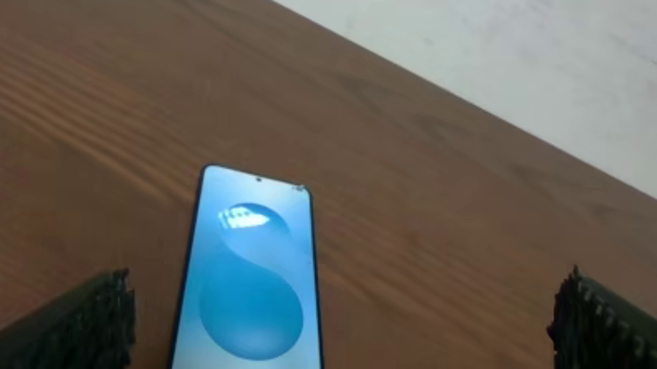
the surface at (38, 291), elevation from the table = 0.0cm
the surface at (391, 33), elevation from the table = 3.0cm
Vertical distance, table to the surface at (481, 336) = 0.0cm
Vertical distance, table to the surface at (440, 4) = 8.5cm
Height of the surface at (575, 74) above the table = 8.6cm
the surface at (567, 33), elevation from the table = 12.2cm
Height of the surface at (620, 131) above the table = 5.1cm
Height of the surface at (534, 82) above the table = 5.6cm
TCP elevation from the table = 16.9cm
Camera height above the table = 24.2cm
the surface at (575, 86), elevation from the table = 7.4cm
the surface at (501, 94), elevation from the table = 2.5cm
